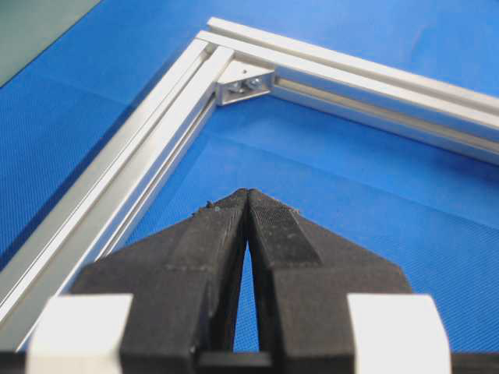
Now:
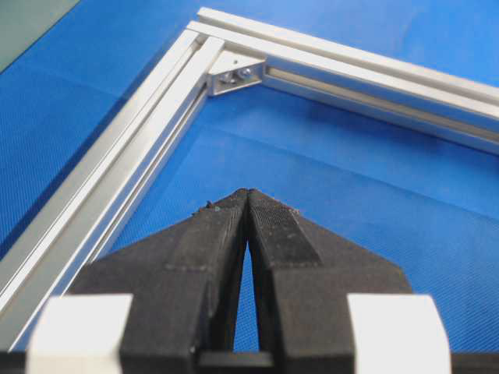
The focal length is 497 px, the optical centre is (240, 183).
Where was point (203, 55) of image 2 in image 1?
[212, 65]
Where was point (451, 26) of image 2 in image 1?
[460, 40]
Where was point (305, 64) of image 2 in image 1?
[314, 74]
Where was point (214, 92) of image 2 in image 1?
[223, 101]
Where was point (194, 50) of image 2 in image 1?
[203, 59]
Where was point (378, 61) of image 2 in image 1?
[388, 72]
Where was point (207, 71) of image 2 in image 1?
[215, 80]
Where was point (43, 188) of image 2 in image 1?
[49, 194]
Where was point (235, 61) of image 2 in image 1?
[244, 71]
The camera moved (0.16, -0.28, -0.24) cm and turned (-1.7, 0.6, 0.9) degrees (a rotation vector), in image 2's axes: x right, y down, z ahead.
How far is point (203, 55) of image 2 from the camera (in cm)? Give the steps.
In image 1: (212, 65)
Lens distortion: small
Without the rotation = (212, 65) rotated by (1.7, -0.6, -0.9) degrees = (205, 50)
Shift in y = 50 - 55 = -5 px, too small to triangulate
Depth by eye ≈ 29.2 cm
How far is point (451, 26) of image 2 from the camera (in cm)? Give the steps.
In image 1: (460, 40)
Lens distortion: small
Without the rotation = (460, 40) rotated by (1.7, -0.6, -0.9) degrees = (453, 21)
Shift in y = 21 - 26 = -5 px, too small to triangulate
Depth by eye ≈ 36.9 cm
